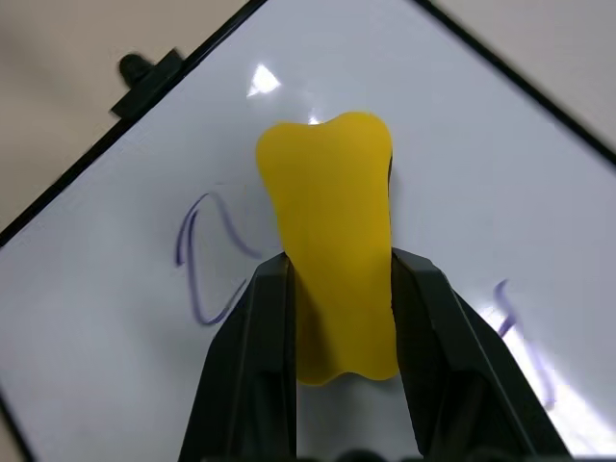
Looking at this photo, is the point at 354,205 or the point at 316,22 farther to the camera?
the point at 316,22

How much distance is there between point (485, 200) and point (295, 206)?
0.196ft

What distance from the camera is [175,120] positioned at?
13.3 centimetres

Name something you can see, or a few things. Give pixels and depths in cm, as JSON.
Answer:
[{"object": "curved drawing", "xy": [192, 273], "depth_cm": 12.6}, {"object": "eraser", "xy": [332, 221], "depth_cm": 9.1}]

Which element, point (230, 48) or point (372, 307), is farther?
point (230, 48)

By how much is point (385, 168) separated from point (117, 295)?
0.098 metres

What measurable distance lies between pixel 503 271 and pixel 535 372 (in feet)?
0.094

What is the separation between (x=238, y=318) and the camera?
0.244ft

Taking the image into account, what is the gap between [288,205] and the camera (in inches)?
3.72

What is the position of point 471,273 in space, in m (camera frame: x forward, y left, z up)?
(0.111, -0.049, -0.013)

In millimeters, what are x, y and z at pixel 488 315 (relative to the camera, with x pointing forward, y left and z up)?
(109, -53, -24)

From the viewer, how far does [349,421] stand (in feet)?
0.331

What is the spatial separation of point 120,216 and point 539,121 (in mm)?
140

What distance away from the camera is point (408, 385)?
0.274 ft

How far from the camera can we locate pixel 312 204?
0.093 m

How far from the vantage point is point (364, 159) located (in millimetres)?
94

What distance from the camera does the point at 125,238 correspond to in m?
0.132

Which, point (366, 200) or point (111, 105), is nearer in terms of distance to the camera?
point (366, 200)
